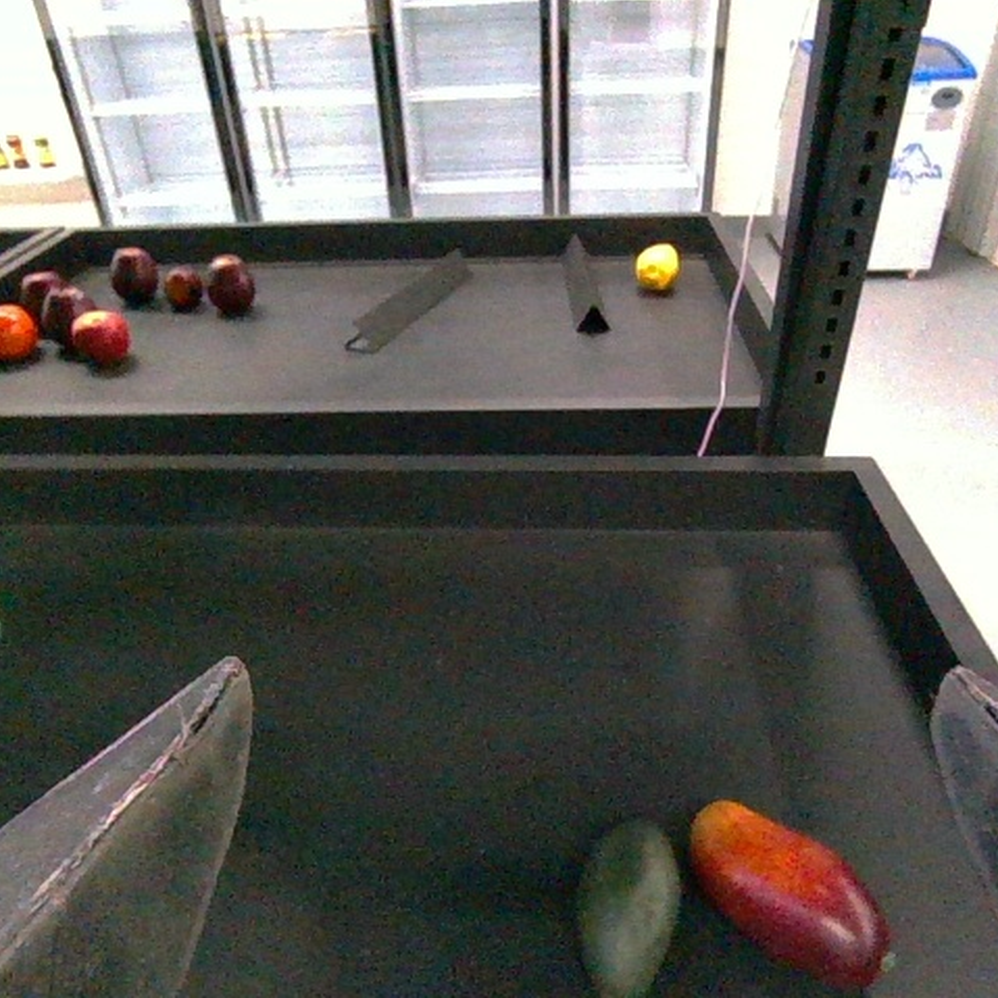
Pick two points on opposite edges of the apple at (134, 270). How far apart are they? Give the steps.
Actual size ≈ 9.2 cm
Edges: (134, 248), (134, 305)
Apparent size = 305 - 248 = 57 px
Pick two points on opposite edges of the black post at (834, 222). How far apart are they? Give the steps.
Actual size ≈ 7.3 cm
Edges: (788, 212), (873, 232)
Apparent size = sqrt((873 - 788)^2 + (232 - 212)^2) = 87 px
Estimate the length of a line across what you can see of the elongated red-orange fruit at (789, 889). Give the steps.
Actual size ≈ 6.5 cm
Edges: (761, 947), (813, 843)
Apparent size = sqrt((813 - 761)^2 + (947 - 843)^2) = 116 px
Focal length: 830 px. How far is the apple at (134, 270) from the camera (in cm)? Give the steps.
Distance = focal length * actual size / apparent size = 830 * 9.2 / 57 = 134.0 cm
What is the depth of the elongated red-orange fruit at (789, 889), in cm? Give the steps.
Distance = focal length * actual size / apparent size = 830 * 6.5 / 116 = 46.5 cm
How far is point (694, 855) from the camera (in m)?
0.504
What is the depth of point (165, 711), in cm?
8.6
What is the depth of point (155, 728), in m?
0.083
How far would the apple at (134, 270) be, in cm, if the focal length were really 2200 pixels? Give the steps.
Distance = focal length * actual size / apparent size = 2200 * 9.2 / 57 = 355.1 cm
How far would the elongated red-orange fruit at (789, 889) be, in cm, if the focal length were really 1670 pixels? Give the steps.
Distance = focal length * actual size / apparent size = 1670 * 6.5 / 116 = 93.6 cm
